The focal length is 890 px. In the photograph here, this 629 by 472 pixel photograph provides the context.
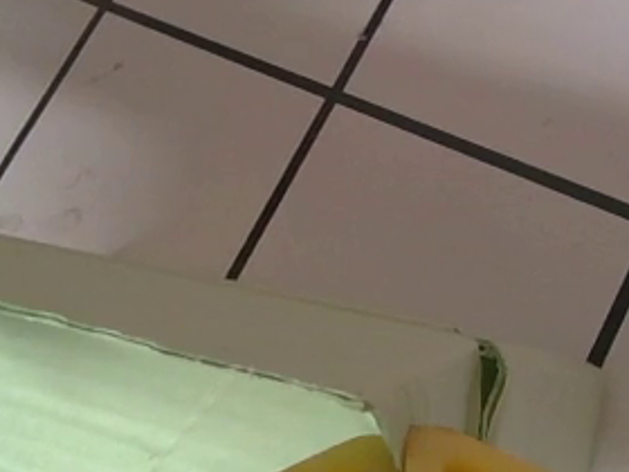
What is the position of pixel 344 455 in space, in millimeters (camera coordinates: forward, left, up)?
(87, -3, -21)

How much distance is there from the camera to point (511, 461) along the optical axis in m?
0.08

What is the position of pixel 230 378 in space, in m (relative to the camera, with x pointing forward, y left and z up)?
(0.107, 0.010, -0.016)

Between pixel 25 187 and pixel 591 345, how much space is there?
0.612 feet

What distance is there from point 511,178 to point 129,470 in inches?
5.55

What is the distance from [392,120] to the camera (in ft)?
0.82

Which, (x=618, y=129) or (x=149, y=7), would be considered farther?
(x=149, y=7)

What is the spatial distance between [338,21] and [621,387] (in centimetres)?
13.5

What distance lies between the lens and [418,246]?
23.6 cm

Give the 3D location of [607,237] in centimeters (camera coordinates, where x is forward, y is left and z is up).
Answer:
(21.6, -7.3, 0.0)

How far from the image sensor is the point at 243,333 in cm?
11.7

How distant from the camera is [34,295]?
5.10 inches

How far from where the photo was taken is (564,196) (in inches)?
8.80

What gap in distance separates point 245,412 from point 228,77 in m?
0.18

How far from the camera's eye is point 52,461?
129 millimetres

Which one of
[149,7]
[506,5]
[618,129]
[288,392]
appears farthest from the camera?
[149,7]

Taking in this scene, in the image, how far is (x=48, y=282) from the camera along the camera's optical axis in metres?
0.14

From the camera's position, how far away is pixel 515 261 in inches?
8.80

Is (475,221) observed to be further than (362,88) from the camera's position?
No

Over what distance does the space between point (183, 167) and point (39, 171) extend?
55 millimetres

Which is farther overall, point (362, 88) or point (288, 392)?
point (362, 88)

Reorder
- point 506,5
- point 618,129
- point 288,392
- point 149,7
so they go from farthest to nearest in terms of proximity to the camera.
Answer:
point 149,7, point 506,5, point 618,129, point 288,392

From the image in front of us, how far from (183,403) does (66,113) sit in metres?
0.21
